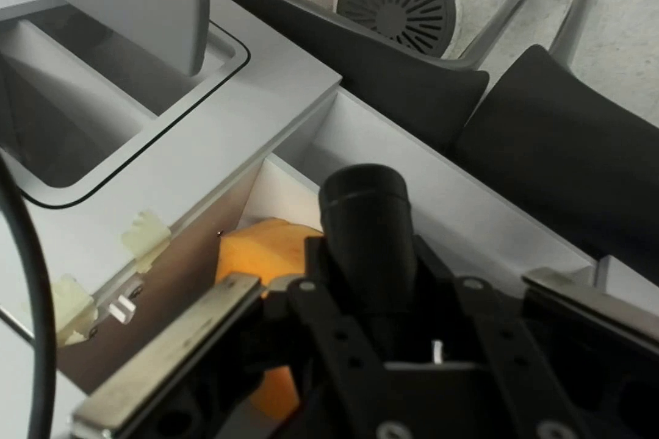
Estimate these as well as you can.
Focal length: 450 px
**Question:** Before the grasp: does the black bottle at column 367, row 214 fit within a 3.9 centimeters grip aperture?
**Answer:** yes

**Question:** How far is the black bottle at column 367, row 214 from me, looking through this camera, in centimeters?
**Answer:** 14.5 centimeters

